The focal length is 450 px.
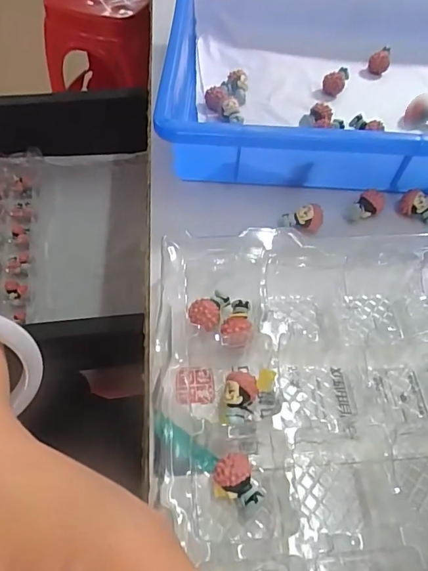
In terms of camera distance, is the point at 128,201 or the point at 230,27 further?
the point at 128,201

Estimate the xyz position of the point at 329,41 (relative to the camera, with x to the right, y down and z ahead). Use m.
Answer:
(0.121, -0.256, 0.468)

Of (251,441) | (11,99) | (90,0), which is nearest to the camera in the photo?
(251,441)

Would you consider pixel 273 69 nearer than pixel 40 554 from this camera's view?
No

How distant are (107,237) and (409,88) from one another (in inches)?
18.62

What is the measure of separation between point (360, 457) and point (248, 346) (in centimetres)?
8.7

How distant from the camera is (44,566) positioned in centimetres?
9.7

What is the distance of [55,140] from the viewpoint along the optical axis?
2.438ft

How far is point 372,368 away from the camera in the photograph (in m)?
0.28

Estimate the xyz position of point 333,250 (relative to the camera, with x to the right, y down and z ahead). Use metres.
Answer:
(0.086, -0.025, 0.322)

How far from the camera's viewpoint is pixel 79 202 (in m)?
0.73

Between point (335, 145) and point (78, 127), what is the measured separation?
54.0 centimetres

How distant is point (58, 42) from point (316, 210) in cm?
122.0

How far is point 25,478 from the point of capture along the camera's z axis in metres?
0.11

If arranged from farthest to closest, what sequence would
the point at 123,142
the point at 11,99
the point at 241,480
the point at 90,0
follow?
the point at 90,0
the point at 123,142
the point at 11,99
the point at 241,480

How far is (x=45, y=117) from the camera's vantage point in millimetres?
710

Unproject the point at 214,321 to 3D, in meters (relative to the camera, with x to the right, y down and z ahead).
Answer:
(0.000, 0.022, 0.273)

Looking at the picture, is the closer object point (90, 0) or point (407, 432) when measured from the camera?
point (407, 432)

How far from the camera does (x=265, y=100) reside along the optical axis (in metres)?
0.42

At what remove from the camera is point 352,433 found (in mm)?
253

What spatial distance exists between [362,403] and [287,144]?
0.586ft

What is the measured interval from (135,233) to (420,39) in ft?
1.49

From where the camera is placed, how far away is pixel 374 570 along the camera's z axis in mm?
216
